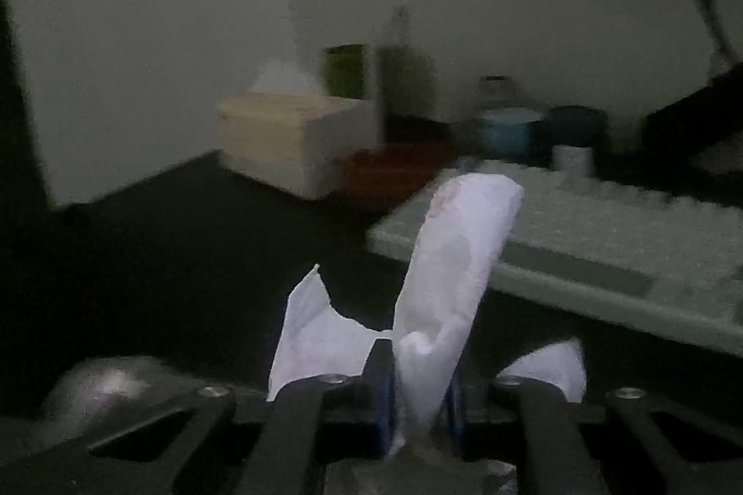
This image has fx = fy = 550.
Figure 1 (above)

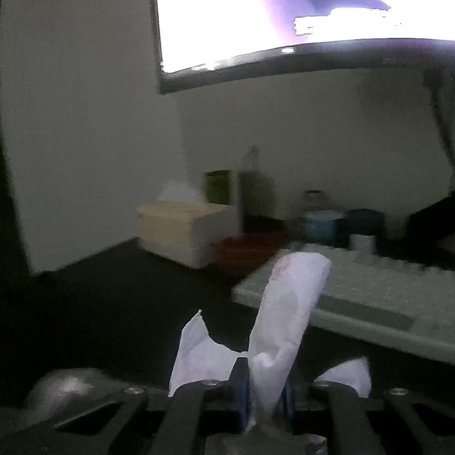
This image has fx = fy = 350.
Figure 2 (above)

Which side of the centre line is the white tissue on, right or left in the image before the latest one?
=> right
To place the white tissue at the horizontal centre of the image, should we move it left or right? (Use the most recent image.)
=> left
